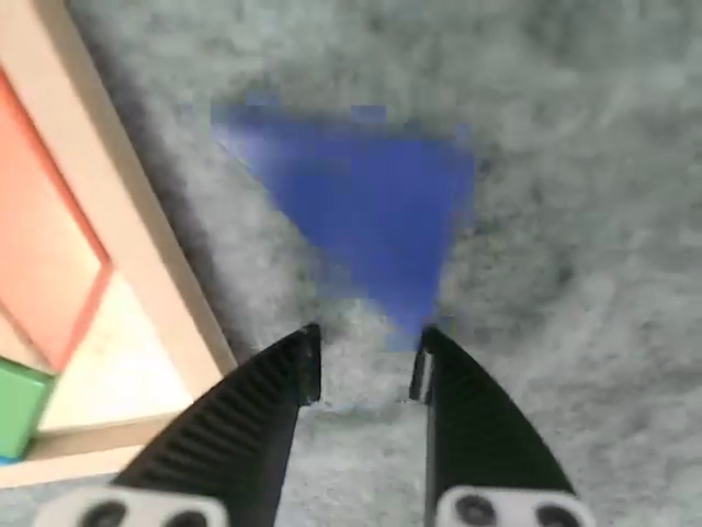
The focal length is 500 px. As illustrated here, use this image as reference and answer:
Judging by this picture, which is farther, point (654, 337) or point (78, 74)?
point (654, 337)

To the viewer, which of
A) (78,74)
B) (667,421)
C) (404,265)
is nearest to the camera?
(78,74)

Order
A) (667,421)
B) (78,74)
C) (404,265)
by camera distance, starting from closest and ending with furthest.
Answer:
(78,74) < (404,265) < (667,421)

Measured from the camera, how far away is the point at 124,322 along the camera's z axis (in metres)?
0.120

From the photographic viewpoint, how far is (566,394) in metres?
0.129

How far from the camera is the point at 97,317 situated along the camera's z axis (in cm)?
11.9

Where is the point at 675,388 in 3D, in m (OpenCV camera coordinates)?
(0.083, 0.033, 0.125)

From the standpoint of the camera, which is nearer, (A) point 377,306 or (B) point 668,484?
(A) point 377,306

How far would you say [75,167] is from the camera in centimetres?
9.0

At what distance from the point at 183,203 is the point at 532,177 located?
0.225ft

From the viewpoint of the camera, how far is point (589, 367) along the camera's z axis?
0.123 m

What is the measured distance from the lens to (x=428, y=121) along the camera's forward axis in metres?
0.089

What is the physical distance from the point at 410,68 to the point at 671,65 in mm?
43

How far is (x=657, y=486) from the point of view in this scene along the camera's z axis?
0.499 feet

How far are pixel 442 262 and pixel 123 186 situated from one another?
0.065 meters

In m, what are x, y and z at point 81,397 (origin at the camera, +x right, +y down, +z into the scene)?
(-0.072, 0.038, 0.136)

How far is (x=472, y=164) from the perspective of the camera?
0.094m

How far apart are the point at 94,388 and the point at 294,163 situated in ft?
0.284

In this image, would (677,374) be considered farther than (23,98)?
Yes

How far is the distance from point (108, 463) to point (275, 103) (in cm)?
11.1

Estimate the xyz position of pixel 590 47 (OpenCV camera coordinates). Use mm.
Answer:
(40, -34, 81)

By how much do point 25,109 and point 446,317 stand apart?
9.3cm

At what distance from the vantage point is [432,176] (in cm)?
9.6
